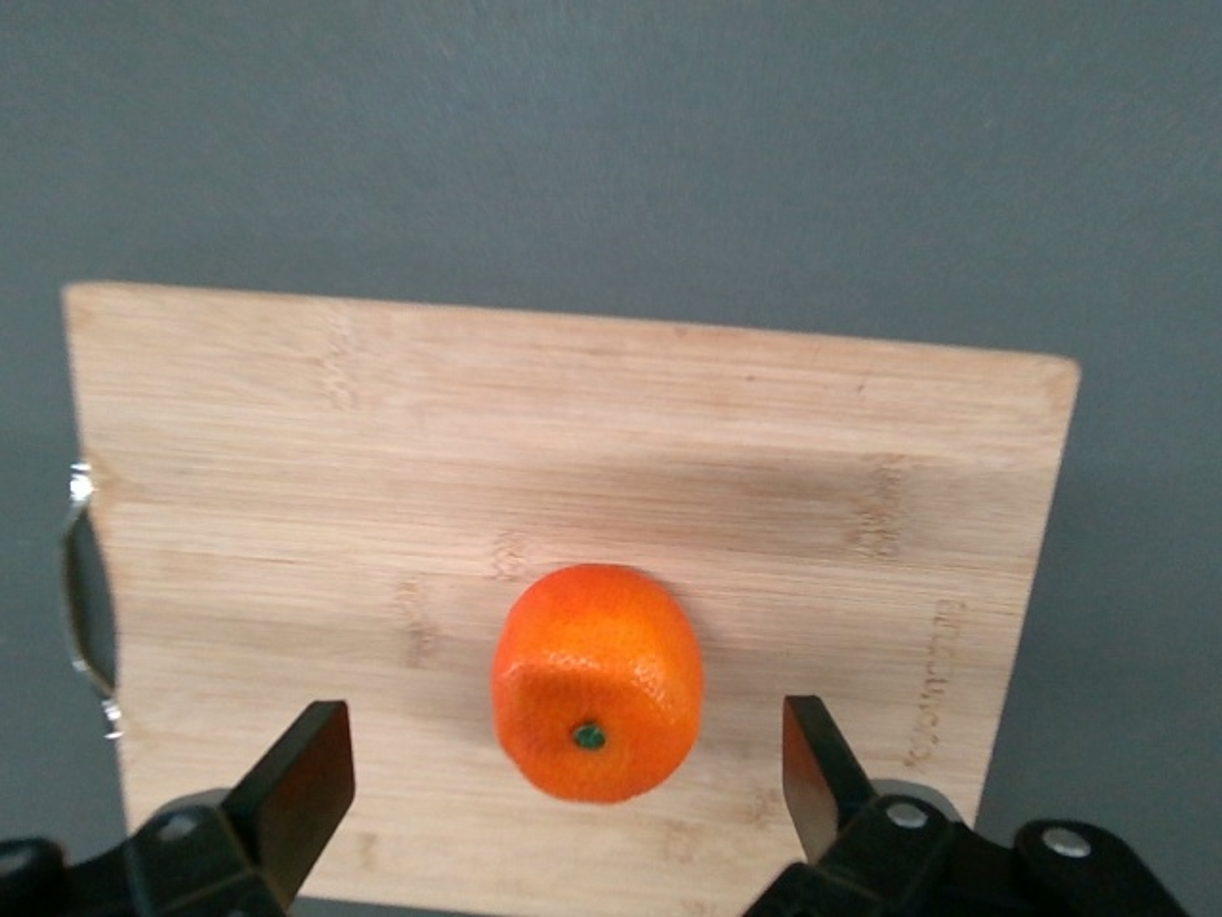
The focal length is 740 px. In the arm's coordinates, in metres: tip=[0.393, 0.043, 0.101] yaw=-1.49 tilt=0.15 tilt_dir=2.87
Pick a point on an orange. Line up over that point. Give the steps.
Orange: at (596, 663)
Where the gripper would land: (588, 647)
Error right in the image ≈ 0.003 m
Error up in the image ≈ -0.004 m
Image right, in the arm's axes = (cos(yaw), sin(yaw)) = (cos(-1.49), sin(-1.49)) = (0.081, -0.997)
Image up, in the arm's axes = (-sin(yaw), cos(yaw)) = (0.997, 0.081)
Move = error right × image right + error up × image up = 0.003 × (0.081, -0.997) + (-0.004) × (0.997, 0.081) = (-0.004, -0.003) m
New position = tip + move = (0.393, 0.043) + (-0.004, -0.003) = (0.389, 0.040) m
Length of the move = √((-0.004)² + (-0.003)²) = 0.005 m
Lined up to begin with (within 0.02 m)? 0.005 < 0.02, so yes
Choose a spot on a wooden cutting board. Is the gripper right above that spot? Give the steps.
Wooden cutting board: at (337, 482)
Where the gripper would land: (588, 647)
Error right in the image ≈ -0.090 m
Error up in the image ≈ 0.036 m
Image right, in the arm's axes = (cos(yaw), sin(yaw)) = (cos(-1.49), sin(-1.49)) = (0.081, -0.997)
Image up, in the arm's axes = (-sin(yaw), cos(yaw)) = (0.997, 0.081)
Move = error right × image right + error up × image up = -0.090 × (0.081, -0.997) + 0.036 × (0.997, 0.081) = (0.029, 0.093) m
New position = tip + move = (0.393, 0.043) + (0.029, 0.093) = (0.422, 0.136) m
Length of the move = √(0.029² + 0.093²) = 0.097 m
Lined up (within 0.02 m)? 0.097 ≥ 0.02, so no
